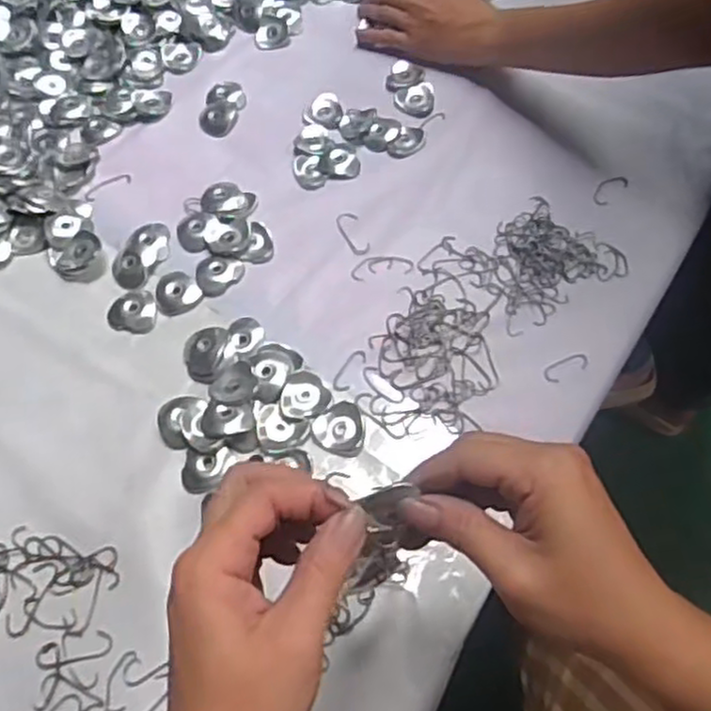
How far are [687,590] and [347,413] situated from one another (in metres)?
1.02

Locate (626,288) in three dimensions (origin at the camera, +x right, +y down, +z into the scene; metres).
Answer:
(0.210, -0.053, 0.538)

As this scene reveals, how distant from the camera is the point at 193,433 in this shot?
0.50 metres

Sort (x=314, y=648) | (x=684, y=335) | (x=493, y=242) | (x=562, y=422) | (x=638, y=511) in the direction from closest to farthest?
(x=314, y=648) < (x=562, y=422) < (x=493, y=242) < (x=684, y=335) < (x=638, y=511)

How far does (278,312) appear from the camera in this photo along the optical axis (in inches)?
21.78

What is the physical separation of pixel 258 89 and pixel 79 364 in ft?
0.97

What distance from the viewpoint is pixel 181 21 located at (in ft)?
2.26

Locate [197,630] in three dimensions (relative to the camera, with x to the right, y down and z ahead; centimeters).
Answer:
(-5.7, 10.0, 28.2)

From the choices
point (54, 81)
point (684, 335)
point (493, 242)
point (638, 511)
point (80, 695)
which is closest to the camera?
point (80, 695)

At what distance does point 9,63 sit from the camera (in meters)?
0.68

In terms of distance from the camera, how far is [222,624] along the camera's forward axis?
283 millimetres

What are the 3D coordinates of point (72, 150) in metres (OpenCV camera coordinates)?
(-0.245, -0.182, 0.635)

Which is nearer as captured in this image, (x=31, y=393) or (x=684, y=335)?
(x=31, y=393)

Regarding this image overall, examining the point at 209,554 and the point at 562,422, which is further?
the point at 562,422

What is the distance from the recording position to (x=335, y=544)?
30.4 centimetres

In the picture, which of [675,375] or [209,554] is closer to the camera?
[209,554]

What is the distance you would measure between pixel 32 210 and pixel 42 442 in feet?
0.64

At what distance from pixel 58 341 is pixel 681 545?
1.13m

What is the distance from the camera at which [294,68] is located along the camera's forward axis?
2.187 feet

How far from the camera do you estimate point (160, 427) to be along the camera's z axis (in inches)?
20.43

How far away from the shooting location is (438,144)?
61.0 cm

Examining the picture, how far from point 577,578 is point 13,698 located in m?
0.35

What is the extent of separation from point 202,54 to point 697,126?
464 millimetres
